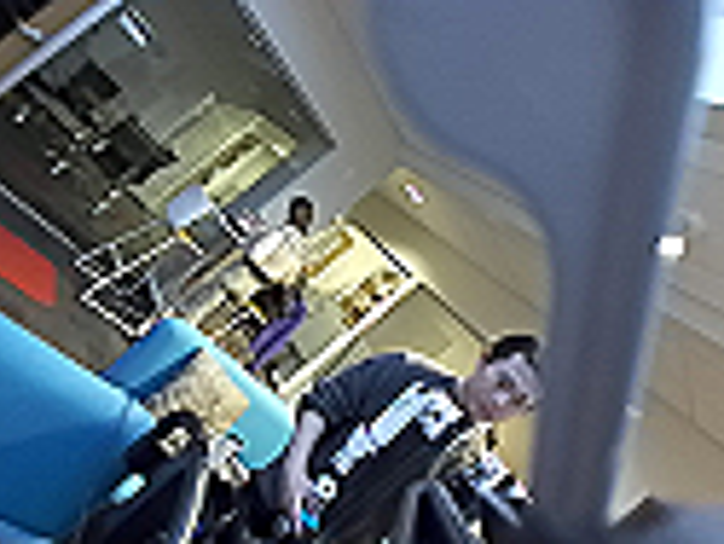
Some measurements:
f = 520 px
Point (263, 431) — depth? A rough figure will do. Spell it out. Eight feet.
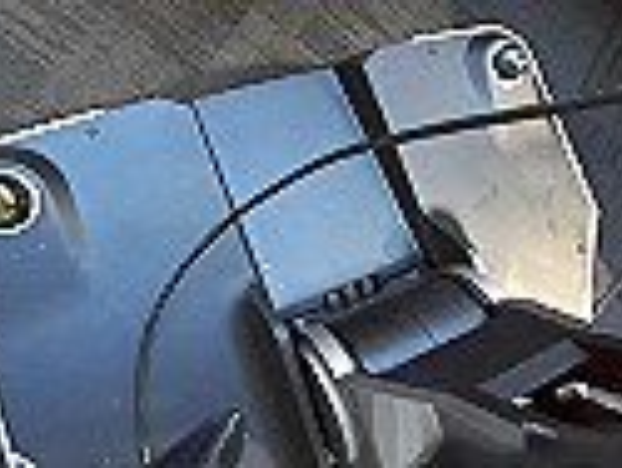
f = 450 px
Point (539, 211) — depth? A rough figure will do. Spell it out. Two feet.
